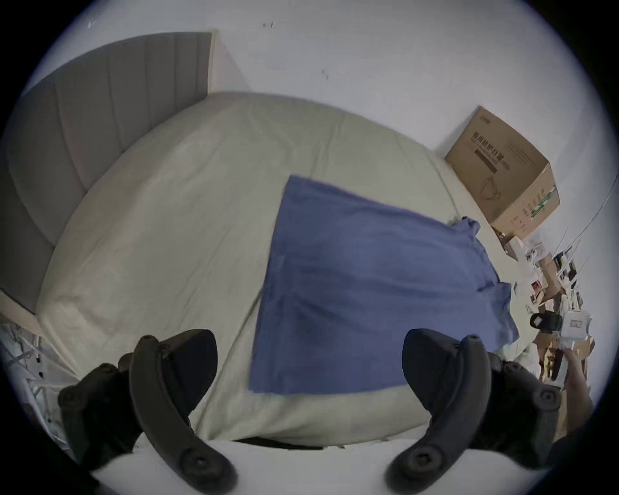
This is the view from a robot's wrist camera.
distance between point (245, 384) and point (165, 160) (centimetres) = 46
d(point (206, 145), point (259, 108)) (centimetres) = 36
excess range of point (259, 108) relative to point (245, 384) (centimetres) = 39
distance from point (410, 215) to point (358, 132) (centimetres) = 43
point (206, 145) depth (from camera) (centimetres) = 35
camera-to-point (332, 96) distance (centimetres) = 73
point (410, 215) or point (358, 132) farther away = point (358, 132)
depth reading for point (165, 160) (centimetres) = 30
